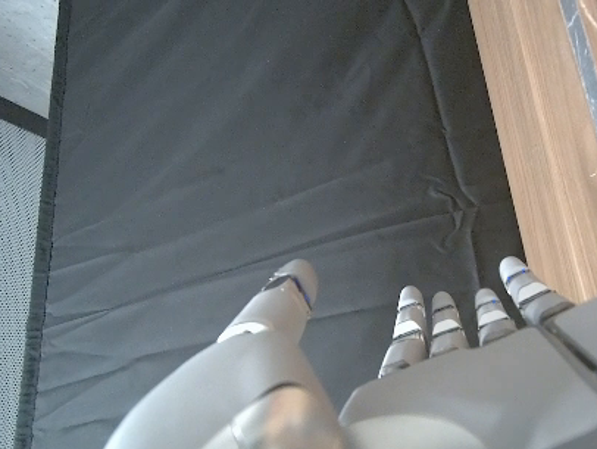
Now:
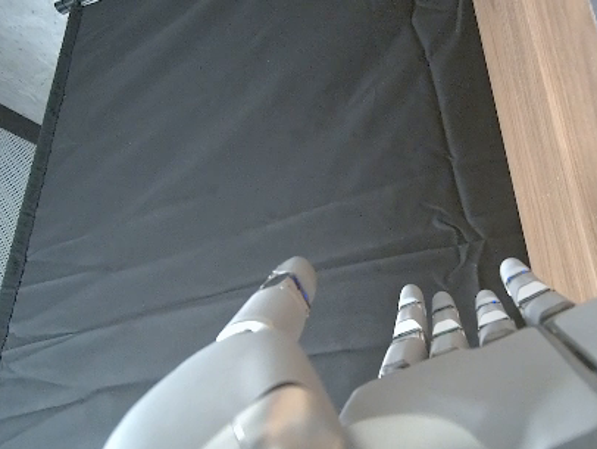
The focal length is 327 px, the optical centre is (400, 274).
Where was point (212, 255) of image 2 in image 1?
[227, 232]
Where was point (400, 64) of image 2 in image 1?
[393, 39]
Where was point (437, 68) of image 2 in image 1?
[428, 42]
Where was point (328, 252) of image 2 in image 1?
[335, 224]
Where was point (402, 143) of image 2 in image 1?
[397, 118]
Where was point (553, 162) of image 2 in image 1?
[534, 133]
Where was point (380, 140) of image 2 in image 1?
[377, 116]
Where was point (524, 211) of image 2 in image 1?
[512, 177]
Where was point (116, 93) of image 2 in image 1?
[118, 80]
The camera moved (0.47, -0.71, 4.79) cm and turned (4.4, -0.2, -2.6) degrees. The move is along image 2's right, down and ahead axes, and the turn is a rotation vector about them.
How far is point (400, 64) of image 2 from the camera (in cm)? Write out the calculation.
Match in image 1: (393, 39)
Lens distortion: small, but non-square pixels can throw off triangulation
Estimated depth: about 53.5 cm
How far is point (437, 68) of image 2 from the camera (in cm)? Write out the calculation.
Match in image 1: (428, 42)
Lens distortion: small, but non-square pixels can throw off triangulation
Estimated depth: about 52.0 cm
